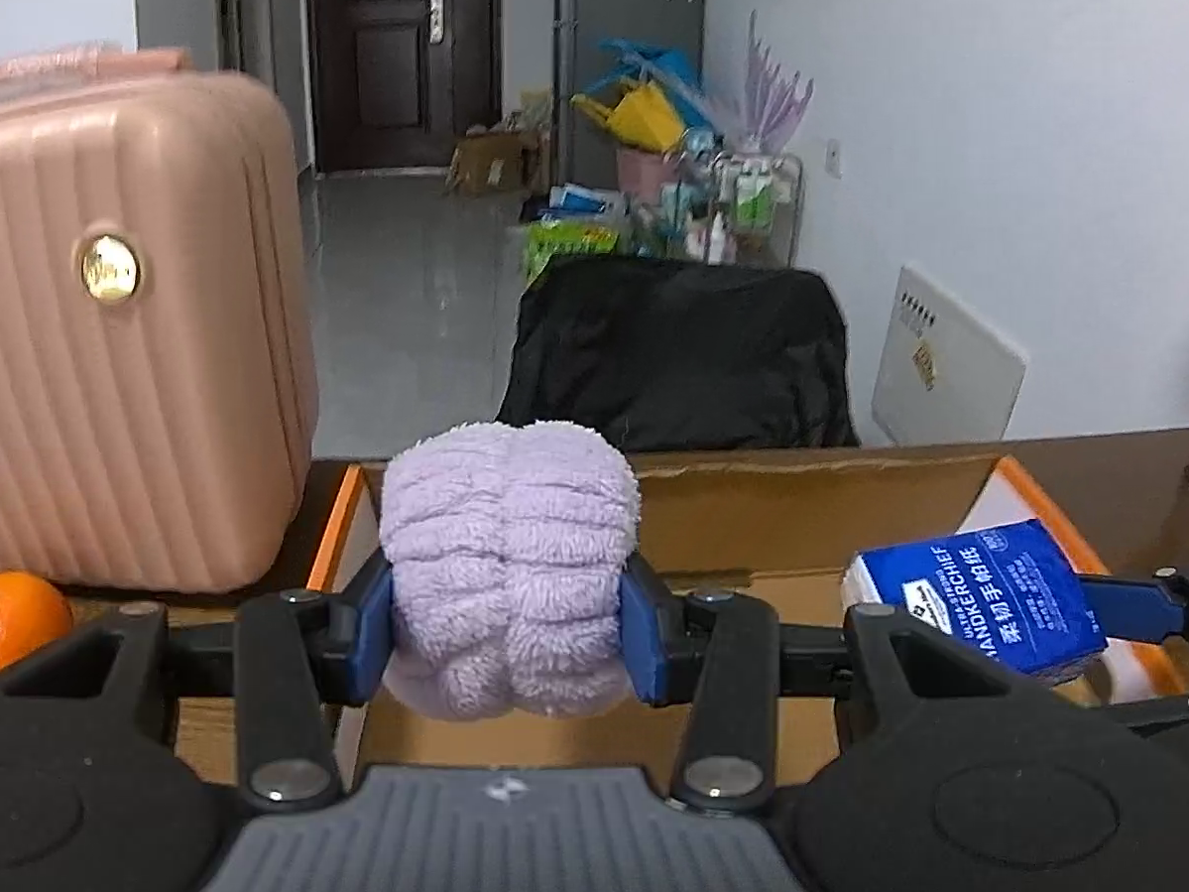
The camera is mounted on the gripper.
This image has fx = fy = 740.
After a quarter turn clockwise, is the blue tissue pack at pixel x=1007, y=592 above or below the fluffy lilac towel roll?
below

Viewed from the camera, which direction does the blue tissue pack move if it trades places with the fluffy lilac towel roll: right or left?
left

